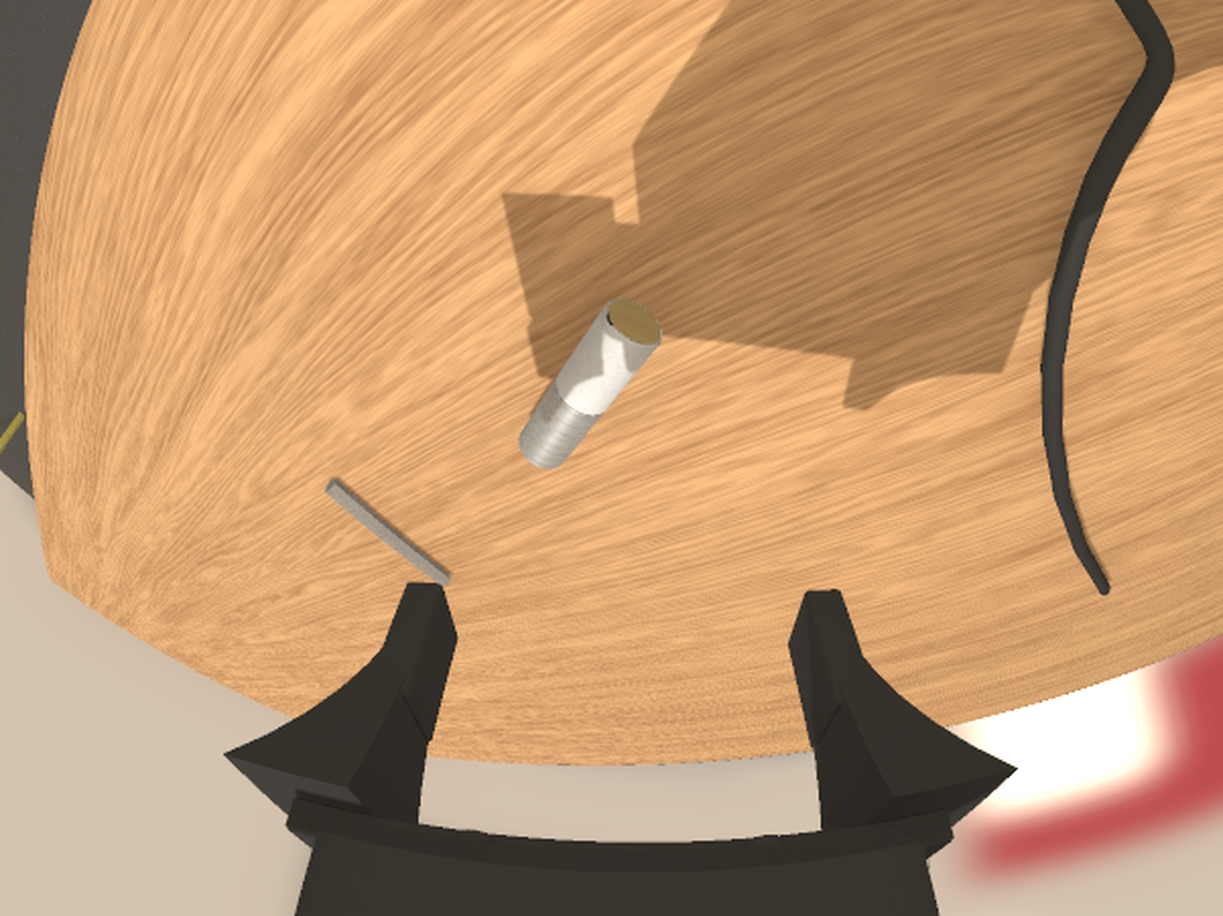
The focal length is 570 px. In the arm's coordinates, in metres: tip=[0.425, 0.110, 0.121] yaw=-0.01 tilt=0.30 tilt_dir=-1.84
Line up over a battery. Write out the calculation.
Battery: pixel (590, 382)
Spot straight below the gripper: (645, 408)
Error right in the image: about -0.012 m
Error up in the image: about 0.021 m
Image right, in the arm's axes = (cos(yaw), sin(yaw)) = (cos(-0.01), sin(-0.01)) = (1.000, -0.010)
Image up, in the arm's axes = (-sin(yaw), cos(yaw)) = (0.010, 1.000)
Move = error right * image right + error up * image up = -0.012 * (1.000, -0.010) + 0.021 * (0.010, 1.000) = (-0.012, 0.021) m
New position = tip + move = (0.425, 0.110) + (-0.012, 0.021) = (0.413, 0.131) m
Distance to move = sqrt((-0.012)^2 + 0.021^2) = 0.024 m
Lined up before moving (within 0.02 m)? 0.024 >= 0.02, so no
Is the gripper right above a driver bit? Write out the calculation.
Driver bit: pixel (384, 533)
Spot straight below the gripper: (645, 408)
Error right in the image: about -0.098 m
Error up in the image: about -0.073 m
Image right, in the arm's axes = (cos(yaw), sin(yaw)) = (cos(-0.01), sin(-0.01)) = (1.000, -0.010)
Image up, in the arm's axes = (-sin(yaw), cos(yaw)) = (0.010, 1.000)
Move = error right * image right + error up * image up = -0.098 * (1.000, -0.010) + (-0.073) * (0.010, 1.000) = (-0.099, -0.072) m
New position = tip + move = (0.425, 0.110) + (-0.099, -0.072) = (0.326, 0.038) m
Distance to move = sqrt((-0.099)^2 + (-0.072)^2) = 0.122 m
Lined up (within 0.02 m)? 0.122 >= 0.02, so no
